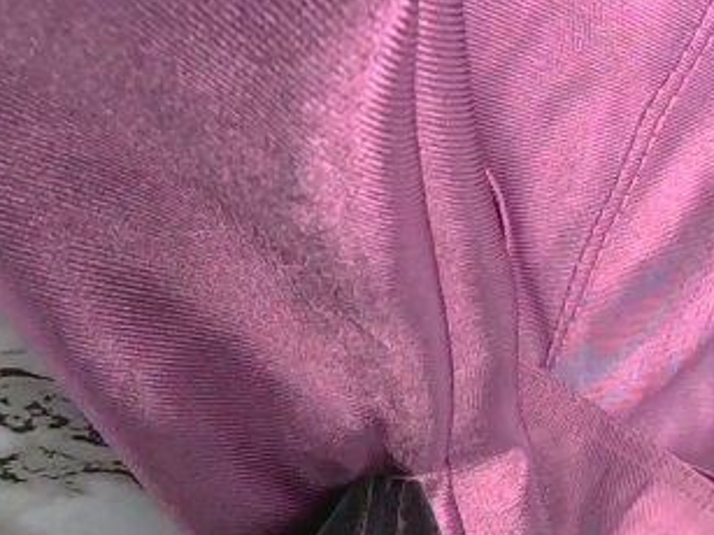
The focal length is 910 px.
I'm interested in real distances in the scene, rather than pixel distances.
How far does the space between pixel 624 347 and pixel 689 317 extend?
0.066 ft

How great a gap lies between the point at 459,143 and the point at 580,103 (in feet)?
0.088

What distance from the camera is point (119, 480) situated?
0.120 metres

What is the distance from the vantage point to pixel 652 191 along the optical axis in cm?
16.3

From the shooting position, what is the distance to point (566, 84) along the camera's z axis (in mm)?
139

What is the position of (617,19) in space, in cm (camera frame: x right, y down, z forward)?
(3.9, -3.7, 13.9)

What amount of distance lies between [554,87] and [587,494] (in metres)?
0.095

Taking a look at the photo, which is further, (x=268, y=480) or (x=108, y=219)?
(x=268, y=480)

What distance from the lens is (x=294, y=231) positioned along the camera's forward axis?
11.2cm

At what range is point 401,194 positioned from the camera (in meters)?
0.117

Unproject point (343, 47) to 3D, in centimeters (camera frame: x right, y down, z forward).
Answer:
(-0.1, -2.3, 10.2)

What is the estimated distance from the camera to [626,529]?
20.8 cm

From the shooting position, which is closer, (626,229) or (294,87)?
(294,87)

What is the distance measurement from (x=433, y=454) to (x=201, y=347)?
0.156ft

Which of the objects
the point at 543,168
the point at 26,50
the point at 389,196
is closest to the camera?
the point at 26,50

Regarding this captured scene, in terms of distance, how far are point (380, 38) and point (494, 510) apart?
9.2 centimetres

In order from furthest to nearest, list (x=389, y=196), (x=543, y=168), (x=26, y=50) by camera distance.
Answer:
1. (x=543, y=168)
2. (x=389, y=196)
3. (x=26, y=50)

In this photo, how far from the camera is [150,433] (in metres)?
0.115

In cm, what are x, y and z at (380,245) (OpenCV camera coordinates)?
(0.3, -0.3, 11.8)

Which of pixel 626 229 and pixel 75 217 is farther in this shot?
pixel 626 229

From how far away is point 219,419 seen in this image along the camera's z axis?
0.395 ft

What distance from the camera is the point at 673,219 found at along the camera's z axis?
17.1cm
